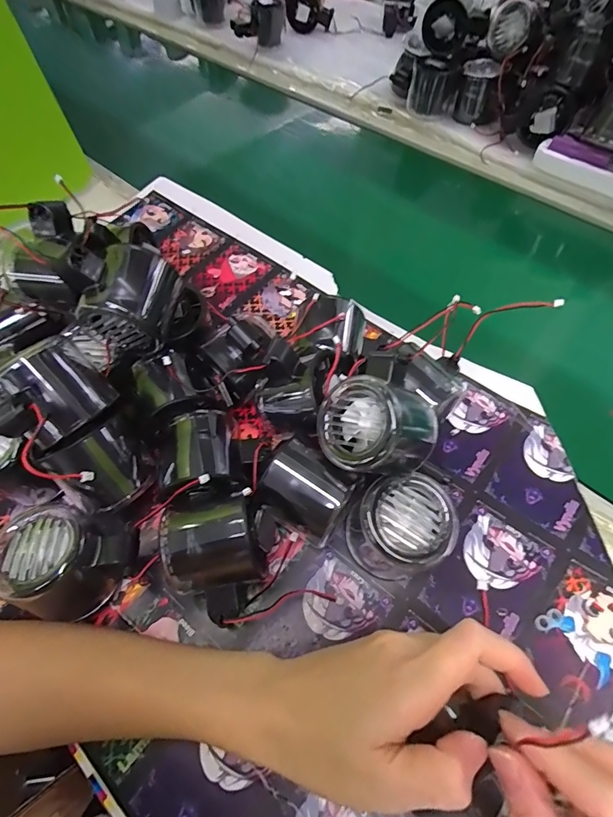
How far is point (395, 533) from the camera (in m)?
0.236
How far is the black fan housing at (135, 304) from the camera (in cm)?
28.5
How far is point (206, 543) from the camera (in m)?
0.239
